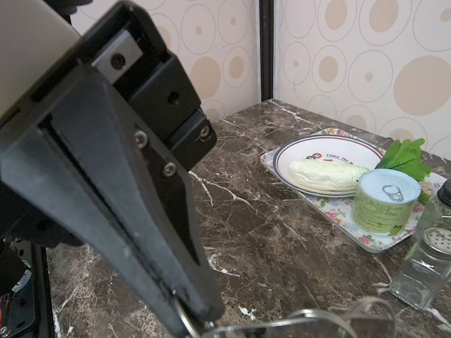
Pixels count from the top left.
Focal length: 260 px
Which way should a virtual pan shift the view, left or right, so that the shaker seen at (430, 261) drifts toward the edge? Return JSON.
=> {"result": "left"}
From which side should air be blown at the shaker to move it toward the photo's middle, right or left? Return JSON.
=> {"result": "right"}
